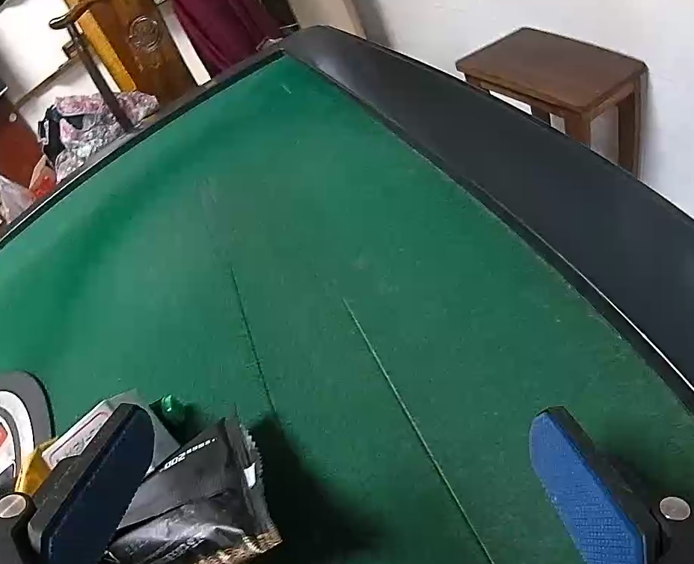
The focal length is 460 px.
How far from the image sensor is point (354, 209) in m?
0.274

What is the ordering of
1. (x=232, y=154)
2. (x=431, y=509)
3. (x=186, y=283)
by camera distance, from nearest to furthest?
(x=431, y=509)
(x=186, y=283)
(x=232, y=154)

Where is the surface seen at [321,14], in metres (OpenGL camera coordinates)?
(-0.101, 1.105, -1.677)

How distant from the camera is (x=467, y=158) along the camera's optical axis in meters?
0.256

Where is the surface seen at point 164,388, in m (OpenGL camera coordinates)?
(-0.100, -0.059, -0.234)

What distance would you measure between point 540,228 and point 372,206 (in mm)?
103

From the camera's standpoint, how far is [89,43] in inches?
64.32

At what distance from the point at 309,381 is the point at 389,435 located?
0.048 meters

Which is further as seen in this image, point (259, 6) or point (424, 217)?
point (259, 6)

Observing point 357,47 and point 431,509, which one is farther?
point 357,47

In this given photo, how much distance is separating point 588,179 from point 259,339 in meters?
0.191

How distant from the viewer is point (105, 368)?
0.866 ft

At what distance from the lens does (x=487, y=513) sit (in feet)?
0.460

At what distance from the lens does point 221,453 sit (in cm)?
16.3

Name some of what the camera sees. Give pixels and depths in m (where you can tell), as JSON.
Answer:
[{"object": "white box", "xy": [87, 429]}, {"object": "green table", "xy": [348, 246], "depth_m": 0.254}, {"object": "green cap", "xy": [173, 408], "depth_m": 0.211}, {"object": "black packet", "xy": [184, 545], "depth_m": 0.134}]

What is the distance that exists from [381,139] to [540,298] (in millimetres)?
177

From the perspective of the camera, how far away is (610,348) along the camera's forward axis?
0.160 m

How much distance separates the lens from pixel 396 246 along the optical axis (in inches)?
9.47
